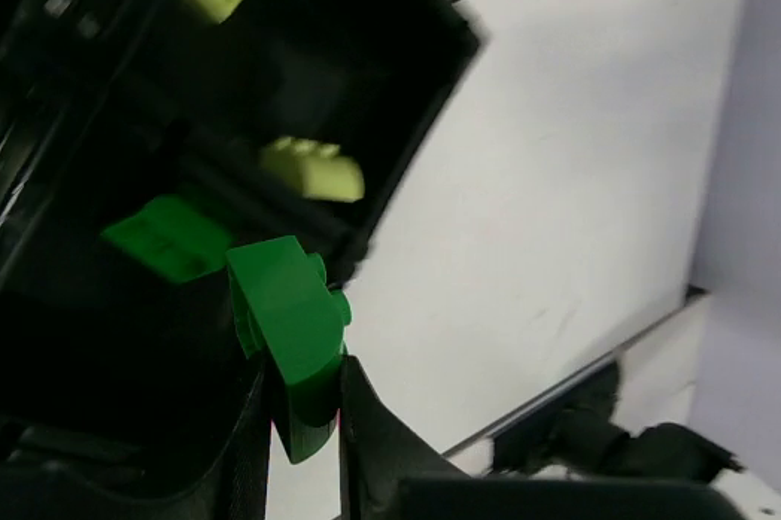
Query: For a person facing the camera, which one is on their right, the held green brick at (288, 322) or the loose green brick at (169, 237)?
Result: The loose green brick.
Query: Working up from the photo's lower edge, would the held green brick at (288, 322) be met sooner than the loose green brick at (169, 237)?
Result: Yes.
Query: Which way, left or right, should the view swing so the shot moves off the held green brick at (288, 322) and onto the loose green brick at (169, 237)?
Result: Left.
